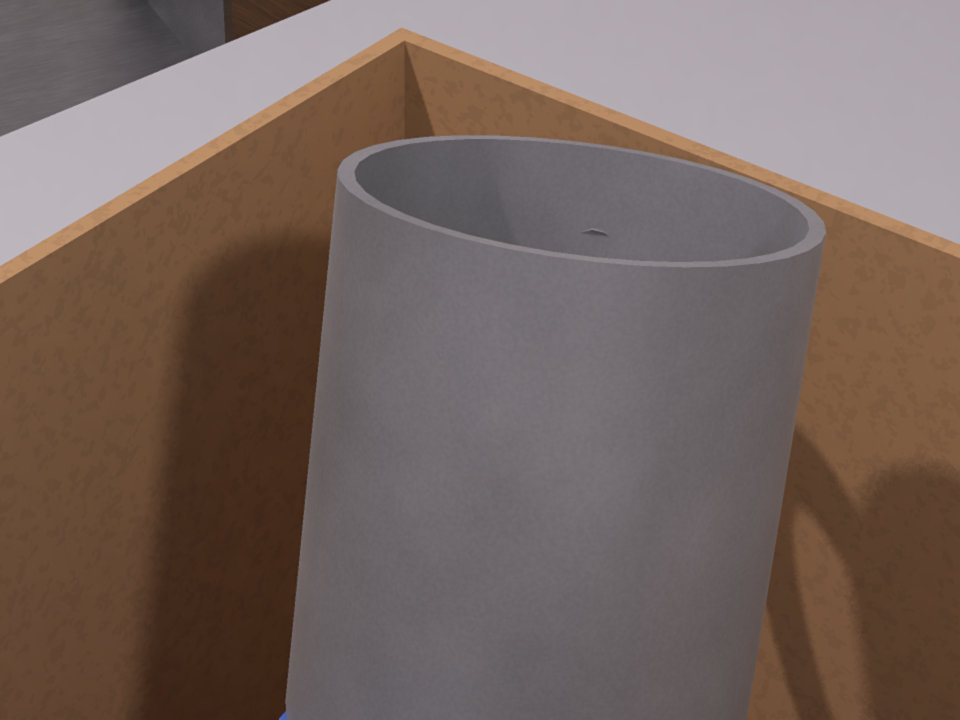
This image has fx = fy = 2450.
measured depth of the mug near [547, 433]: 16.1 inches
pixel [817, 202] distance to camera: 20.2 inches
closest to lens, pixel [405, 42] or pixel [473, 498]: Pixel [473, 498]
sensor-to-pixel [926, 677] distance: 22.1 inches
